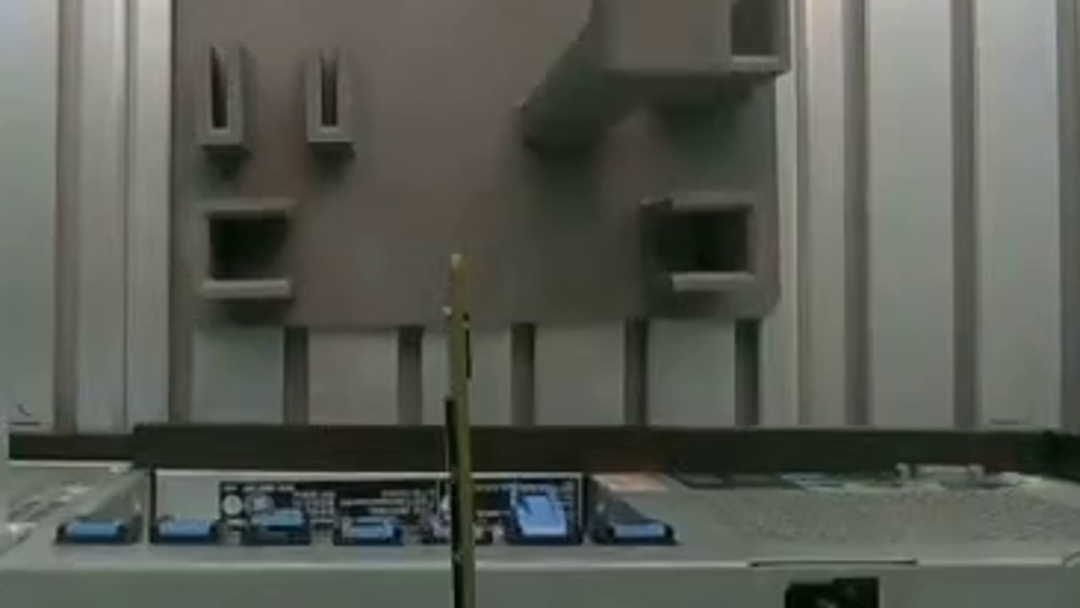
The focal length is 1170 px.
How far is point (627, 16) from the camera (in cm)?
26.8
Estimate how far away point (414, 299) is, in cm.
40.4
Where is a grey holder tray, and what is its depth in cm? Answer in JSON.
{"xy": [485, 19], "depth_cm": 40.6}
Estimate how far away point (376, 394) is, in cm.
40.8
